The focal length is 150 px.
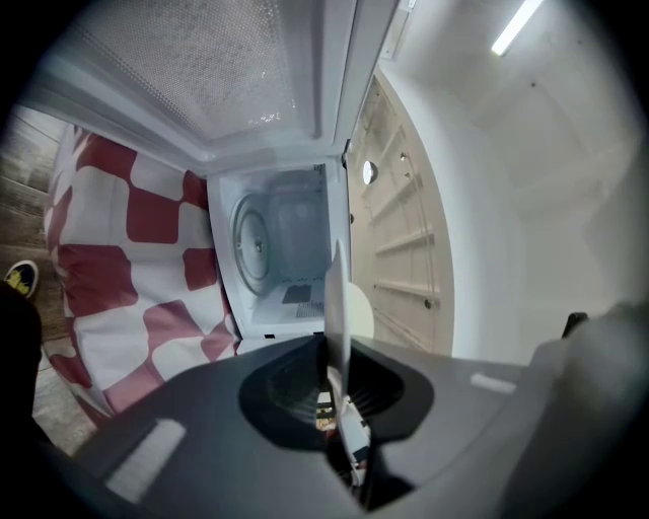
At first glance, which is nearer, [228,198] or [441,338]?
[228,198]

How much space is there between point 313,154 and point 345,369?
9.94 inches

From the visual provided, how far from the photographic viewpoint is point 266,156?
0.627 feet

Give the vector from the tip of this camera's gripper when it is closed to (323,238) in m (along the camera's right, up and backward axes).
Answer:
(-0.018, 0.122, -0.401)

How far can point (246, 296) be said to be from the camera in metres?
0.291

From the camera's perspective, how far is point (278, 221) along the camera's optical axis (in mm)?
484

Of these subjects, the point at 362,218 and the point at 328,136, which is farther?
the point at 362,218

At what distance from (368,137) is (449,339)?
5.272 m

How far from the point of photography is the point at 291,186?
41.5 centimetres

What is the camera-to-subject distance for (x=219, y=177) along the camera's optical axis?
21.2cm

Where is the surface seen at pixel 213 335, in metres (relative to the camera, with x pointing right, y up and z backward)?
(-0.200, -0.135, -0.217)

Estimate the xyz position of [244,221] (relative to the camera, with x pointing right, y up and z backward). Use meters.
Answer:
(-0.176, 0.080, -0.301)

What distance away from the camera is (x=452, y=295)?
1199 mm

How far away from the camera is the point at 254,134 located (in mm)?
148

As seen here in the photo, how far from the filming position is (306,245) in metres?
0.512

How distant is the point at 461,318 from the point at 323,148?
6.012ft

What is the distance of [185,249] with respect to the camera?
18.6 centimetres

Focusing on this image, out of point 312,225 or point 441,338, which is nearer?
point 312,225

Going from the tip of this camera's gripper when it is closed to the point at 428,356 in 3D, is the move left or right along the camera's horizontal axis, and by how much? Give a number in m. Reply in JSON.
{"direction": "right", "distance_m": 0.042}

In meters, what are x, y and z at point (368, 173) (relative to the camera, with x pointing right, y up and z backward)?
(0.840, 1.718, -2.796)

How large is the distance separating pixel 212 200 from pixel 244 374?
0.920 ft

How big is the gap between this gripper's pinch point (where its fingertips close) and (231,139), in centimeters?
24.5

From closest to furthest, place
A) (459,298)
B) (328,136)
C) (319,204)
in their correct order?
(328,136), (319,204), (459,298)

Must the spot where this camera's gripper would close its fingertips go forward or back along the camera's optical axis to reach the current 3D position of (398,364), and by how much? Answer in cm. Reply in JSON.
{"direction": "back", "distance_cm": 5.1}

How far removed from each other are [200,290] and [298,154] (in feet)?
0.881

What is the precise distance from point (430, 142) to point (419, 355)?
6.859ft

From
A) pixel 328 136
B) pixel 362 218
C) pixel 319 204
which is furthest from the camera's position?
pixel 362 218
